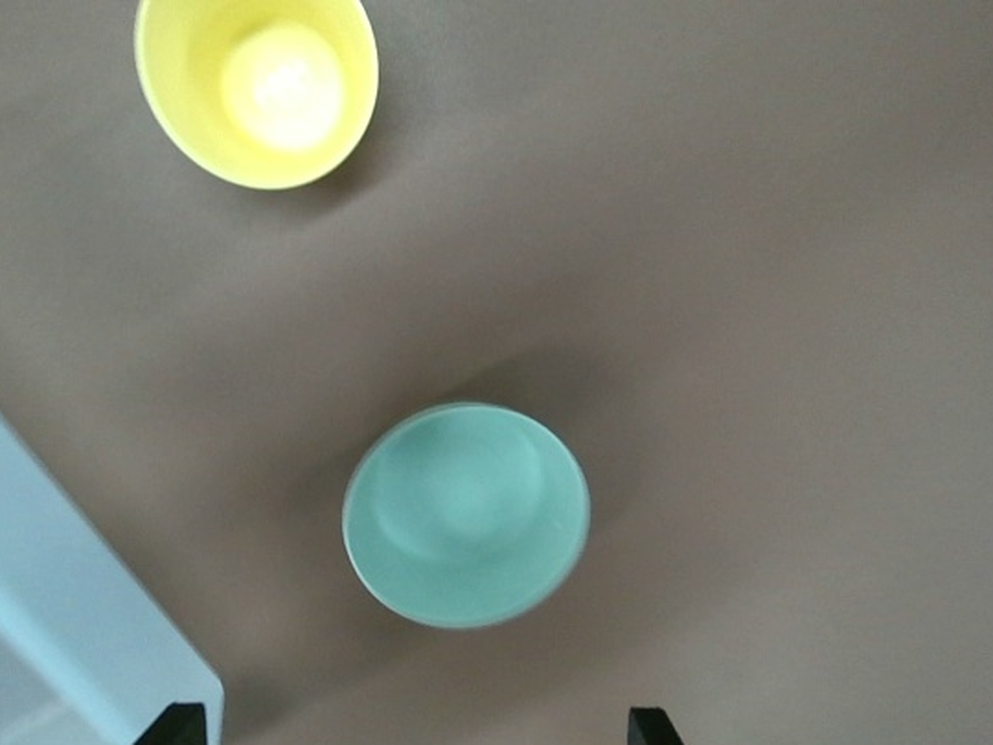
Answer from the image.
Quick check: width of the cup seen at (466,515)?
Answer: 4 inches
